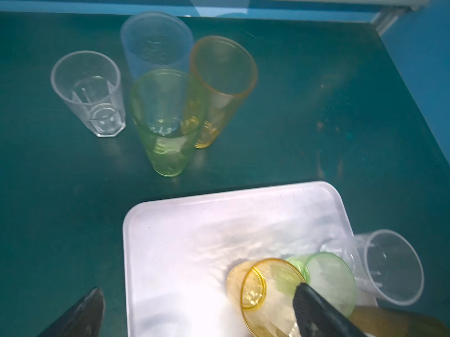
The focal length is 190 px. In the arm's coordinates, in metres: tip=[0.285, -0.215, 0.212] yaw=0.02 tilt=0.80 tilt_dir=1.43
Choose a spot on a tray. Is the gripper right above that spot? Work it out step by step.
Tray: pixel (187, 238)
Where the gripper would land: (174, 268)
Offset right in the picture ~ 0.020 m
Offset up in the picture ~ 0.041 m
Picture right, in the arm's axes = (cos(yaw), sin(yaw)) = (cos(0.02), sin(0.02)) = (1.000, 0.020)
Picture up, in the arm's axes = (-sin(yaw), cos(yaw)) = (-0.020, 1.000)
Move = offset right * picture right + offset up * picture up = 0.020 * (1.000, 0.020) + 0.041 * (-0.020, 1.000) = (0.019, 0.041) m
New position = tip + move = (0.285, -0.215) + (0.019, 0.041) = (0.304, -0.174) m
Distance to move = sqrt(0.019**2 + 0.041**2) = 0.045 m
Lined up (within 0.02 m)? 0.045 >= 0.02, so no
